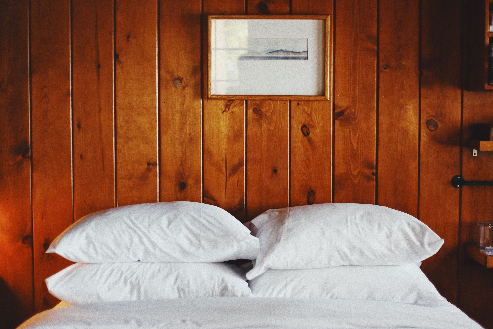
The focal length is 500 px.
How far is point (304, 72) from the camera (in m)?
1.805
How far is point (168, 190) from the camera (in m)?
1.839
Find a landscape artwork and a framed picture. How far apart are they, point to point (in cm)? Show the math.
Landscape artwork: pixel (276, 50), depth ≈ 179.9 cm
Framed picture: pixel (267, 57), depth ≈ 180.0 cm
Gap in the image plane ≈ 4.0 cm
Depth gap = 180.0 - 179.9 = 0.1 cm
Total distance = sqrt(gap in the image plane^2 + depth gap^2) = sqrt(4.0^2 + 0.1^2) = 4.0 cm
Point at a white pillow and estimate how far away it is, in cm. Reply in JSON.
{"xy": [157, 235], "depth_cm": 156.7}
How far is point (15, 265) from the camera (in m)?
1.845
